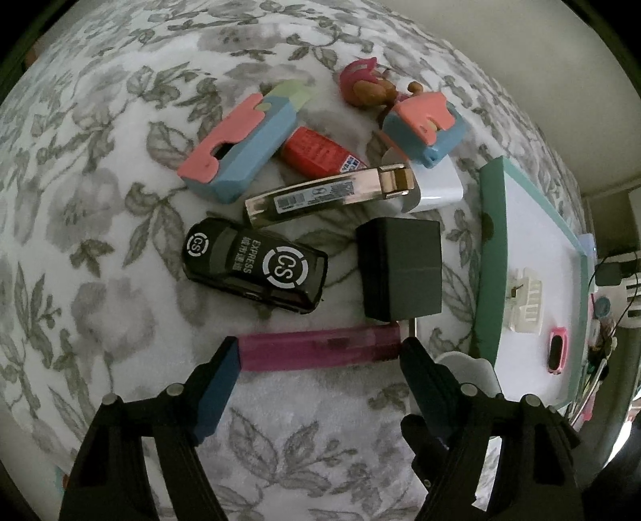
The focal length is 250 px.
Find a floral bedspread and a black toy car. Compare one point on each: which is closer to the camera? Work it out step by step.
Floral bedspread: at (343, 449), depth ~ 12.4 cm
Black toy car: at (230, 257), depth ~ 9.7 cm
Comparison: 9.7 < 12.4
Answer: black toy car
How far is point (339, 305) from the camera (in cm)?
13.3
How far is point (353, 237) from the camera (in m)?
0.139
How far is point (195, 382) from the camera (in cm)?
7.6
